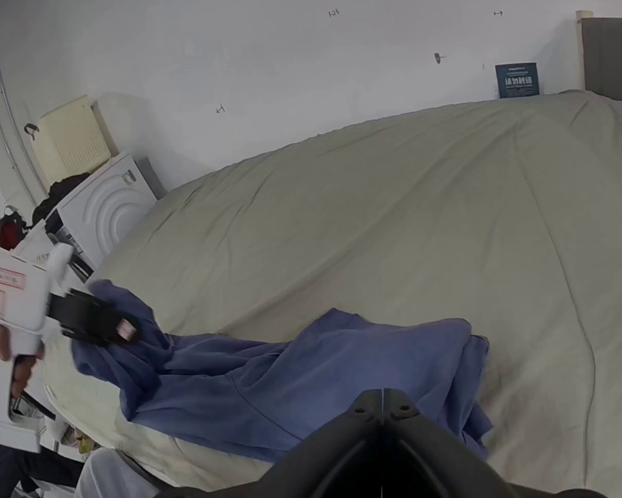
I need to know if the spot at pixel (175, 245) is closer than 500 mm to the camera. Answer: No.
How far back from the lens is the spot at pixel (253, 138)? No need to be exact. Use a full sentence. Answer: The distance between the lens and the spot at pixel (253, 138) is 1346 mm.
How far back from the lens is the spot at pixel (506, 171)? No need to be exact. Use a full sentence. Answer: The image puts the spot at pixel (506, 171) at a depth of 415 mm.
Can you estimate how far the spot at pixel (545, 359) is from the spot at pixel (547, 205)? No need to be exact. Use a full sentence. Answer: Measured point to point, the spot at pixel (547, 205) and the spot at pixel (545, 359) are 249 mm apart.
